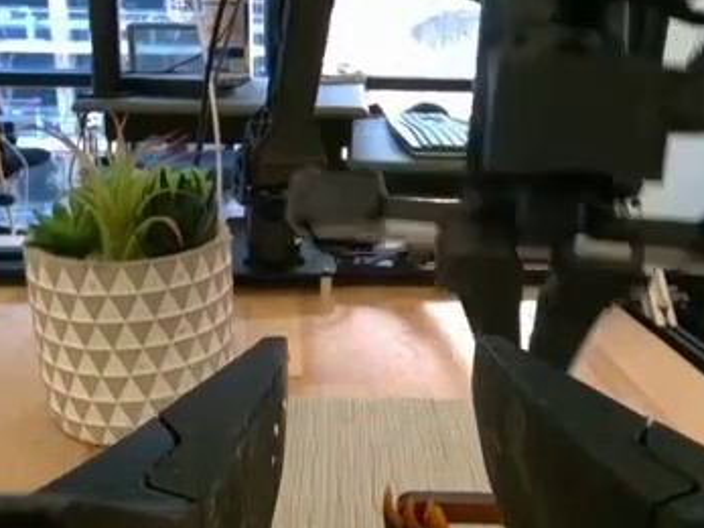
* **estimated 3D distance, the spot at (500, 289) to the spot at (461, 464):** 8.6 inches
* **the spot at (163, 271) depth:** 15.1 inches
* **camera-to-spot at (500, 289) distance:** 9.2 inches
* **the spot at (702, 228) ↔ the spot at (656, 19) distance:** 2.9 inches
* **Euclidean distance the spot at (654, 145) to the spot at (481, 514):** 6.8 inches
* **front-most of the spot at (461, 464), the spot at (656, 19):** the spot at (656, 19)
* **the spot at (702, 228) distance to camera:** 9.1 inches
